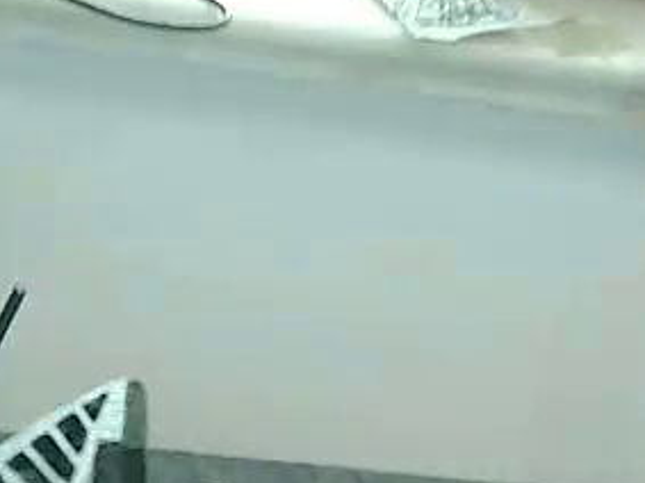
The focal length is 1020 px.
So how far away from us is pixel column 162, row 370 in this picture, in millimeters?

I'd estimate 516 millimeters.

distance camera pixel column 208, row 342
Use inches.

Estimated at 20.0 inches.

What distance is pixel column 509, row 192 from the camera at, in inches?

The camera is 18.2 inches from pixel column 509, row 192.

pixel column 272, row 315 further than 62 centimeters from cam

no

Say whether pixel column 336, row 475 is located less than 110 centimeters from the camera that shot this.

yes

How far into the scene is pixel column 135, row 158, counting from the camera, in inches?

I'd say 17.3 inches.

